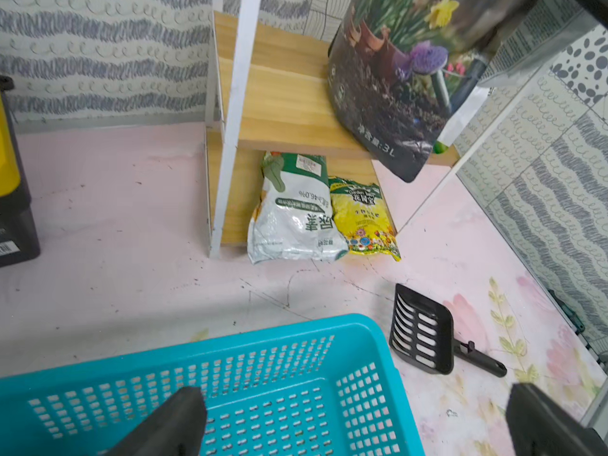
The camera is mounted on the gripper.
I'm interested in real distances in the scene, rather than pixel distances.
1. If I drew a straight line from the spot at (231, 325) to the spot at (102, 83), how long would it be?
383 mm.
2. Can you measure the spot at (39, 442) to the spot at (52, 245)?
199 mm.
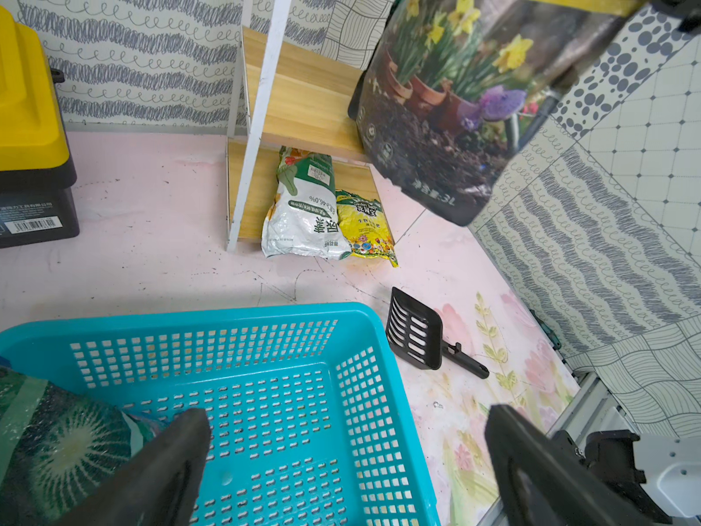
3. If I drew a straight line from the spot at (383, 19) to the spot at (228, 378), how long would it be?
653 mm.
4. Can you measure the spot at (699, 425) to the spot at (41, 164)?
1030 mm.
